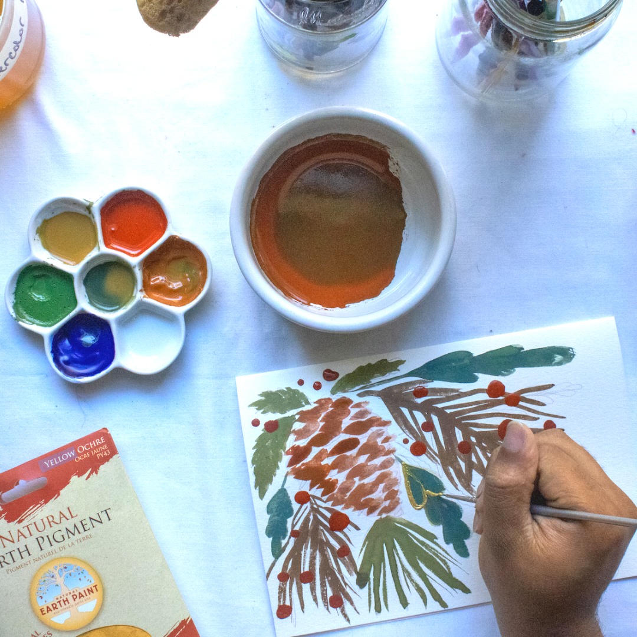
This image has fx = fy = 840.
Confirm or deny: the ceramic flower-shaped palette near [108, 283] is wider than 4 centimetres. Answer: Yes
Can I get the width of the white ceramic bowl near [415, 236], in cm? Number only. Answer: 10.0
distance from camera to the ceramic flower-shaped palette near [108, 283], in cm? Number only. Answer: 40.0
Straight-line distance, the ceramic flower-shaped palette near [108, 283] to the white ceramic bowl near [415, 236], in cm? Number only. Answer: 14.8
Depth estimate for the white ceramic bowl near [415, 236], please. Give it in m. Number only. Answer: 0.390
